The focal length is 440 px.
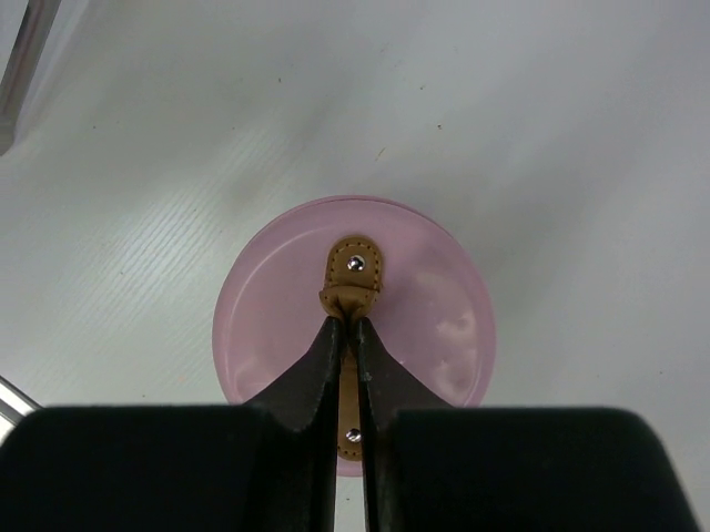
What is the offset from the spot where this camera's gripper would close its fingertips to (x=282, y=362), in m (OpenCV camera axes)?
(-0.023, 0.013, 0.004)

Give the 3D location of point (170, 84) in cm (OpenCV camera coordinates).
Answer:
(-12.4, -12.4, 29.1)

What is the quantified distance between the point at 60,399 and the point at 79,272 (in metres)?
0.10

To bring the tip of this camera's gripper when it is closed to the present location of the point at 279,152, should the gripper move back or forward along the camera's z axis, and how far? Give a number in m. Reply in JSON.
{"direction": "forward", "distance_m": 0.151}

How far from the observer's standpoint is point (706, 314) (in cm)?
33.0

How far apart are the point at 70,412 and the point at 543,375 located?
0.35 metres

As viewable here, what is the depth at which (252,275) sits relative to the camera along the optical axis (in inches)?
5.91

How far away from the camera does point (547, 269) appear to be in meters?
0.32

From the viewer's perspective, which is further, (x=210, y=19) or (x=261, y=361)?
(x=210, y=19)

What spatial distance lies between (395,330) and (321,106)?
20.3 cm

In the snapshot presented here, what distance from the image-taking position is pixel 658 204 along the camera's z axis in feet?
1.04

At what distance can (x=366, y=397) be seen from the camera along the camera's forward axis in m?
0.08

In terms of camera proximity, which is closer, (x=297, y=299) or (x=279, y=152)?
(x=297, y=299)

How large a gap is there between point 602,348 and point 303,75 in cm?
29.8

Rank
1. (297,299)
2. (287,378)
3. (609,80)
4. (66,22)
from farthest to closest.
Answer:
(609,80)
(66,22)
(297,299)
(287,378)

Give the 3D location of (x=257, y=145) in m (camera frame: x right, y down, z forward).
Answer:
(-0.066, -0.084, 0.299)

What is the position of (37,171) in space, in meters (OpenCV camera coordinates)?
(-0.216, -0.066, 0.294)

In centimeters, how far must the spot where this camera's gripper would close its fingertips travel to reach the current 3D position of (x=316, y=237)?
3.2

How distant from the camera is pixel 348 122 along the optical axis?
30.0cm

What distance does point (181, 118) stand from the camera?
29.4cm

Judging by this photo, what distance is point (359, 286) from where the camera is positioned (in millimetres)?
143

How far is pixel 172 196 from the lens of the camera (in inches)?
11.81

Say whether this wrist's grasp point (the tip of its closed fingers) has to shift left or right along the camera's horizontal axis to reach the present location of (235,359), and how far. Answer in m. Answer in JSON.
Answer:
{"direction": "left", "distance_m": 0.039}

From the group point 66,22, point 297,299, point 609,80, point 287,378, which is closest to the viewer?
point 287,378

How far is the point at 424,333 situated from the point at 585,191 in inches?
9.16

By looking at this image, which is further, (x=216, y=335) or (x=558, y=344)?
(x=558, y=344)

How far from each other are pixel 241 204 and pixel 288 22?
127 millimetres
